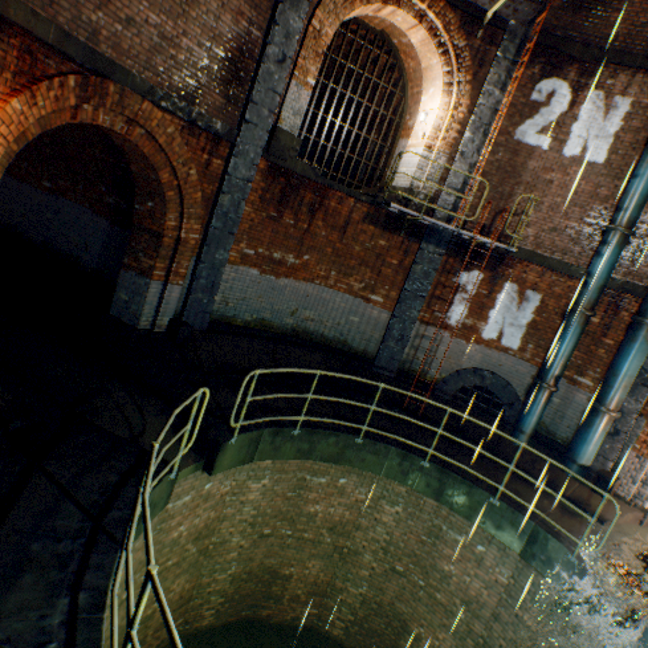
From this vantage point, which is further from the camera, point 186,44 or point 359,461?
point 359,461

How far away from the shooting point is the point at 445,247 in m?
11.2

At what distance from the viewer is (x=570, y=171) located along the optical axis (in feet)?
34.4

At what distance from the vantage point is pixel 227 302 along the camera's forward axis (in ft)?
33.5

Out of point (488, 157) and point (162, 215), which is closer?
point (162, 215)

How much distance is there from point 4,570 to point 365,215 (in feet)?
31.3

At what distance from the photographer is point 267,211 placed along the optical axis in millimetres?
9853

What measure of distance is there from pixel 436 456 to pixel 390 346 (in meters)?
3.44

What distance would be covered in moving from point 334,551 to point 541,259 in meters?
8.66

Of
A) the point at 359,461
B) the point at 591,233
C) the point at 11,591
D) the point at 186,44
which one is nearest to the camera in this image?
the point at 11,591

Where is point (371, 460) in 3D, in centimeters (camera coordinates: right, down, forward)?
(98, 280, 895)

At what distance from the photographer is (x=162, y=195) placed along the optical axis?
26.8 ft

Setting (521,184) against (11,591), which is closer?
(11,591)

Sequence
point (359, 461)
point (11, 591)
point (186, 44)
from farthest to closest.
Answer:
point (359, 461) > point (186, 44) > point (11, 591)

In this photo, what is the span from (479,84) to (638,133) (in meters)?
3.87

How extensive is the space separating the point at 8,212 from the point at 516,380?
47.2 ft

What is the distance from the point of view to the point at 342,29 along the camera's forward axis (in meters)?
11.8

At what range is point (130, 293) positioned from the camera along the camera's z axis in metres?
8.94

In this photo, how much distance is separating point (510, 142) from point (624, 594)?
385 inches

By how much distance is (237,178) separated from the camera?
29.2 ft

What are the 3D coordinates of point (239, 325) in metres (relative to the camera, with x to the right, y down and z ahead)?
(-2.13, 0.00, 10.62)

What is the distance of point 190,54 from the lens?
7.29 m

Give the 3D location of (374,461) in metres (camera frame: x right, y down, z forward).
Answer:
(1.04, 2.83, 8.96)
